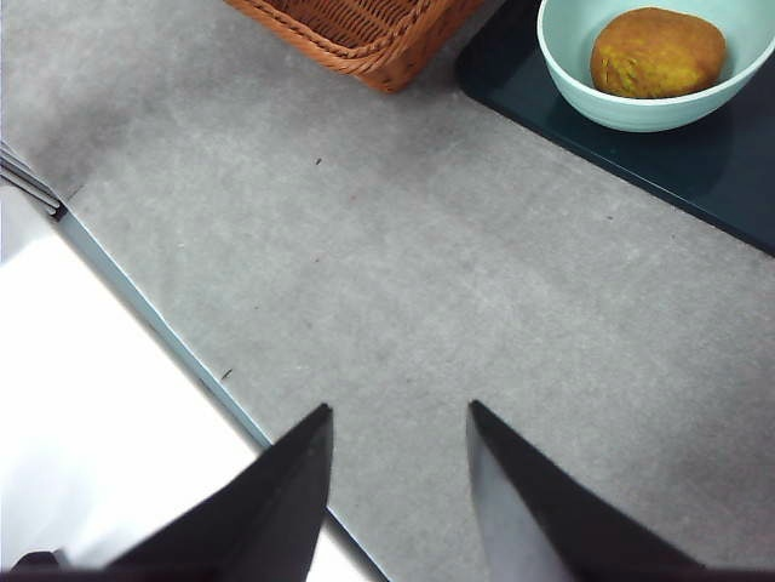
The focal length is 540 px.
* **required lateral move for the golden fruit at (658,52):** Right.
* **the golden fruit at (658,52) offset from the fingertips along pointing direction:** 0.212m.
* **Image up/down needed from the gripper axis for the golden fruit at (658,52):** Up.
